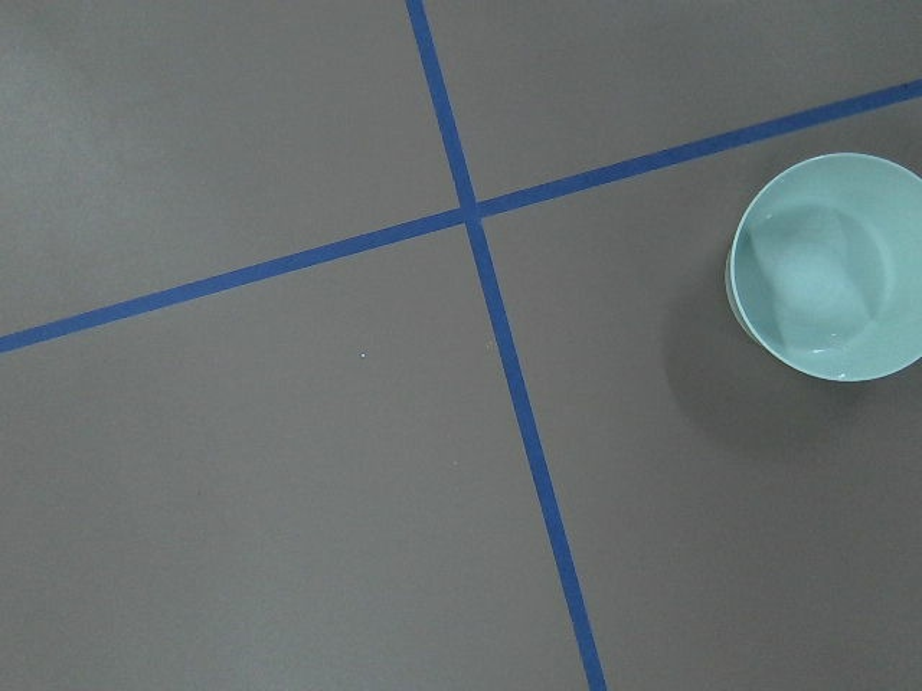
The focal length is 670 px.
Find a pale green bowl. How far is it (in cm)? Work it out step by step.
Location: (824, 262)
Edge pixels: (824, 156), (824, 377)
Apparent size = 377 − 156 = 221 px
Real size ≈ 12.5 cm
Depth = focal length × real size ÷ apparent size = 670 × 12.5 ÷ 221 = 37.9 cm
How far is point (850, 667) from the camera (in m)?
0.396
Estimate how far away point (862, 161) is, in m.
0.361
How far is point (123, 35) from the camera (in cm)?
42.8
